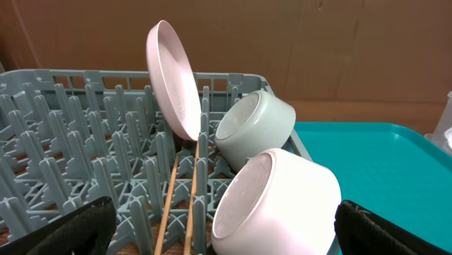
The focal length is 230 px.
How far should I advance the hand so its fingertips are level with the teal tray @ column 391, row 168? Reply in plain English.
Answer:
The teal tray lies ahead of the gripper tips, along the gripper axis, by 9.4 in.
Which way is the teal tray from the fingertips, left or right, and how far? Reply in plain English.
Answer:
To line the gripper up with the teal tray, it needs to move 10.7 in to the right.
